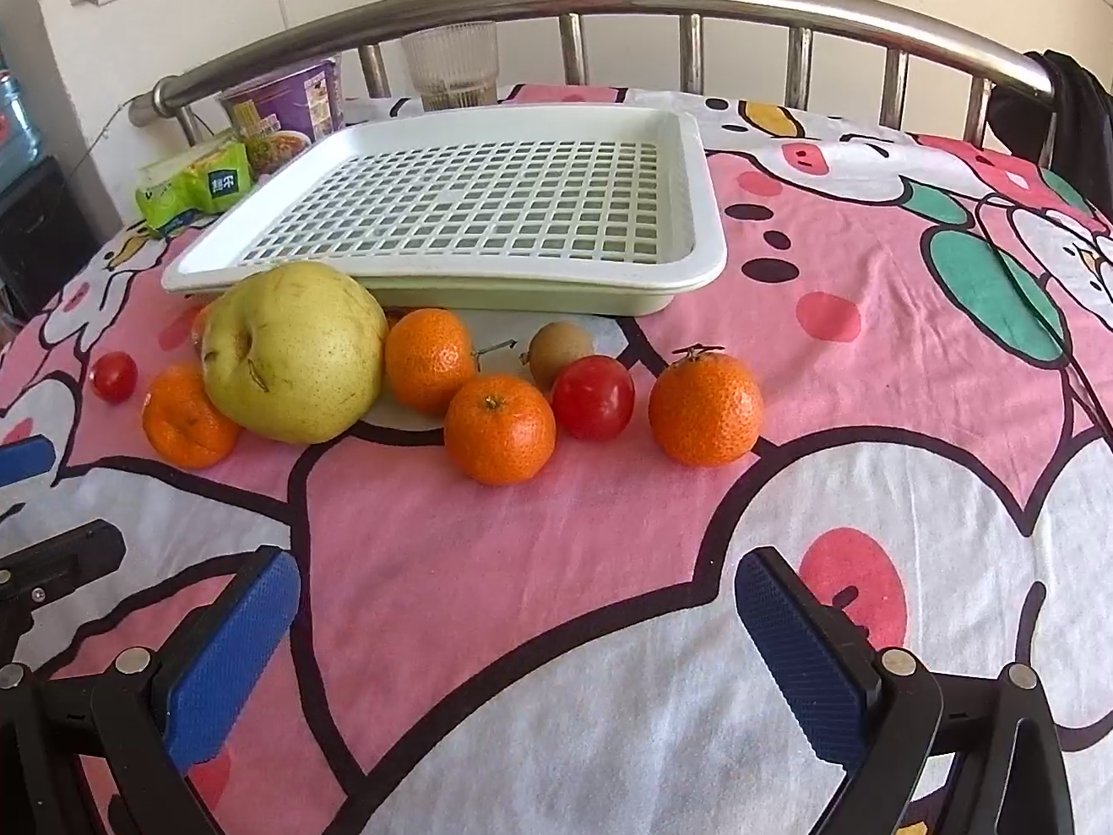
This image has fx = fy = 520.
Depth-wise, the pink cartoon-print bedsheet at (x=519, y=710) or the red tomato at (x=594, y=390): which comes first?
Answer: pink cartoon-print bedsheet
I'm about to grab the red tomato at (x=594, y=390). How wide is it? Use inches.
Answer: 1.1
